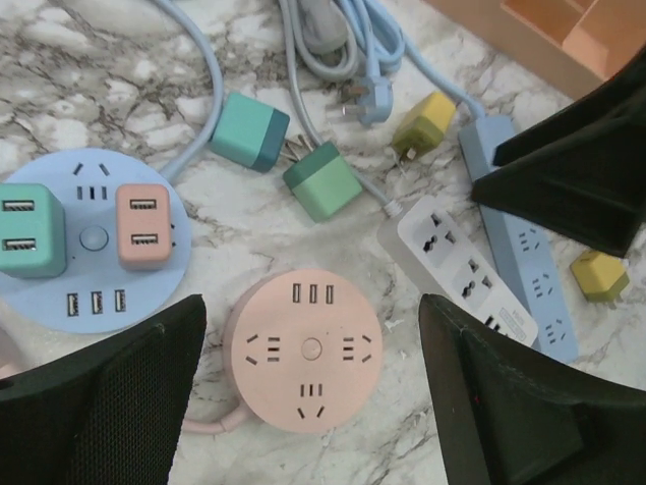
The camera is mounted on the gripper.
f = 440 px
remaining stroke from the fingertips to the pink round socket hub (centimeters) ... 5.5
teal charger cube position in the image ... 22,228
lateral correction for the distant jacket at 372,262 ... not in frame
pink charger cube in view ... Y
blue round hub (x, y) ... 97,302
